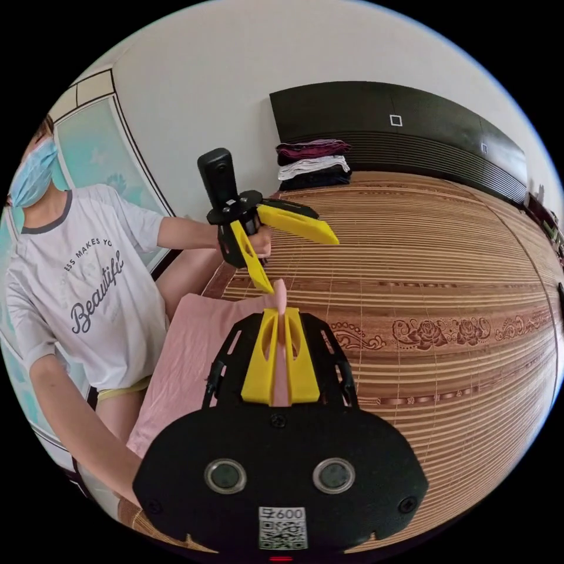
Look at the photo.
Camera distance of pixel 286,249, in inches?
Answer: Roughly 20.4 in.
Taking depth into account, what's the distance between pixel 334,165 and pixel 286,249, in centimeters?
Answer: I get 60.9 cm.
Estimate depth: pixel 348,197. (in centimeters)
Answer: Somewhere near 64.9 cm.
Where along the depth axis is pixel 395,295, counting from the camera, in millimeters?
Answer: It's about 317 mm away.
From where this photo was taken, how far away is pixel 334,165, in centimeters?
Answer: It's 69.9 cm away.
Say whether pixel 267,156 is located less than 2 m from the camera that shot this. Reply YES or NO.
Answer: YES
